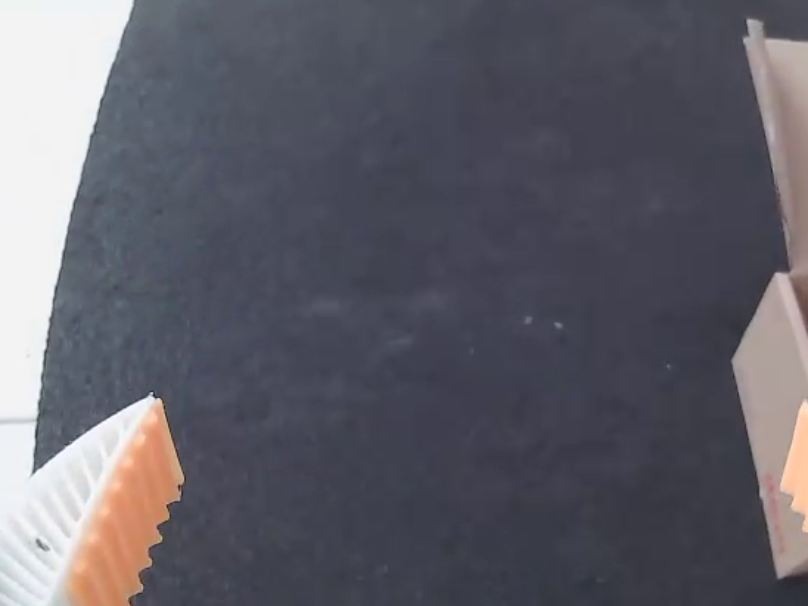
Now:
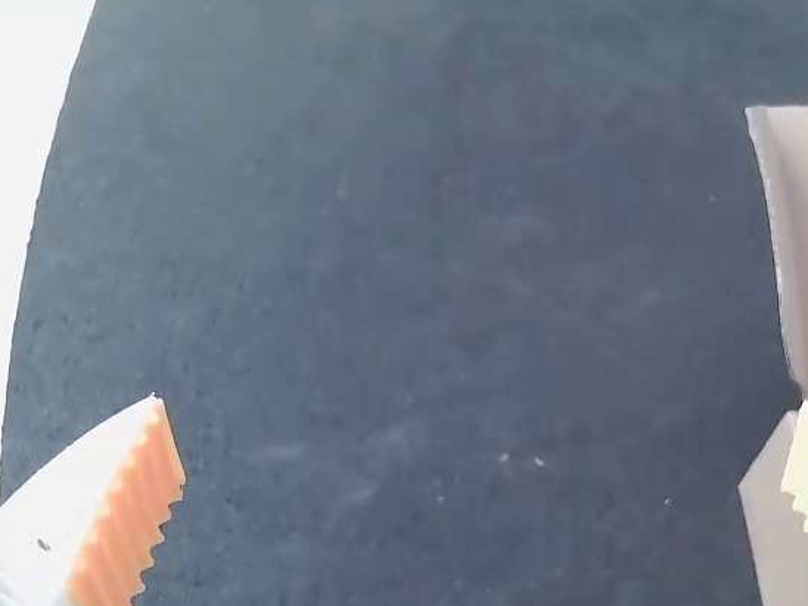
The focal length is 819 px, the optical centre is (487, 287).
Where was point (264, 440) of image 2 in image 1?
[310, 297]
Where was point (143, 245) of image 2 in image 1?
[204, 138]
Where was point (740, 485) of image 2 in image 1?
[733, 359]
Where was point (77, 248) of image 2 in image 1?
[139, 140]
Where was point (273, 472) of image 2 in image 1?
[316, 324]
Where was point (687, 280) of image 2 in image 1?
[687, 191]
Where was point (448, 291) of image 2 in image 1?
[480, 185]
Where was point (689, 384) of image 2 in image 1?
[686, 272]
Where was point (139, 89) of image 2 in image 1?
[201, 14]
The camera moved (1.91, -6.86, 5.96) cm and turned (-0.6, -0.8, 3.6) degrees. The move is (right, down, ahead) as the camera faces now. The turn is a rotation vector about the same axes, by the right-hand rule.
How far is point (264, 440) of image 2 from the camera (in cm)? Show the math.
In image 1: (310, 297)
Lens distortion: too large to triangulate
Depth ≈ 38.5 cm
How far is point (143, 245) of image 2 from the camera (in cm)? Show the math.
In image 1: (204, 138)
Lens distortion: too large to triangulate
Depth ≈ 45.7 cm
